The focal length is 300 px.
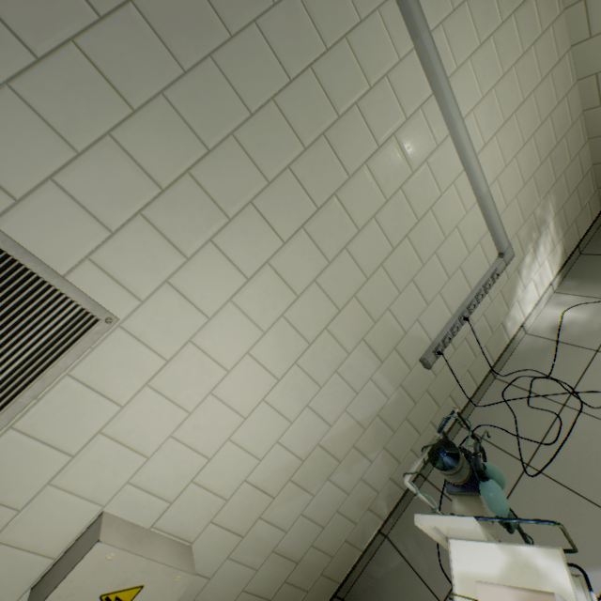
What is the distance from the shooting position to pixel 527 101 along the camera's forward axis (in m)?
2.11

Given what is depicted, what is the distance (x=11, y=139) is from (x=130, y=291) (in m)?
0.59

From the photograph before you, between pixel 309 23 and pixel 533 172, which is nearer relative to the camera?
pixel 309 23

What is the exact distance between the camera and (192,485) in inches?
57.3

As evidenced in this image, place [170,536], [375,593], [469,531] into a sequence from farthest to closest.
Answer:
[375,593] > [170,536] > [469,531]

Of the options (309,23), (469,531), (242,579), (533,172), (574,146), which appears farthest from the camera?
(574,146)

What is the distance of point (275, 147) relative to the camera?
1.36m

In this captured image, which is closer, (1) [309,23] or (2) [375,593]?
(1) [309,23]

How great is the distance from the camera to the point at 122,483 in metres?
1.31

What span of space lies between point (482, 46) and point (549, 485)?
8.95 ft

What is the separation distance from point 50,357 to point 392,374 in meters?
1.77

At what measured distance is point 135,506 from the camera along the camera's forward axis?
4.43ft

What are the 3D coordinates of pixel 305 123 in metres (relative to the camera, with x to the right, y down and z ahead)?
(0.02, -0.82, 1.40)

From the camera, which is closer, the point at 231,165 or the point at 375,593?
the point at 231,165

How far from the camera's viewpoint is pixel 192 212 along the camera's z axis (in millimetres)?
1246

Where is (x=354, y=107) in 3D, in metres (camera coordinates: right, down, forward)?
(0.27, -0.96, 1.50)

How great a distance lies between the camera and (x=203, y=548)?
1.55 m

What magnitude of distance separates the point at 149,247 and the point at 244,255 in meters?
0.39

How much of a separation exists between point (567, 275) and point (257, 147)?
3026 mm

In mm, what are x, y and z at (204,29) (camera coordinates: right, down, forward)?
(-369, -1039, 1152)

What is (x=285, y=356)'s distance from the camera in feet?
5.15

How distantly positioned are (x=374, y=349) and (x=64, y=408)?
1535 mm

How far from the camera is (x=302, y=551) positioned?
187cm
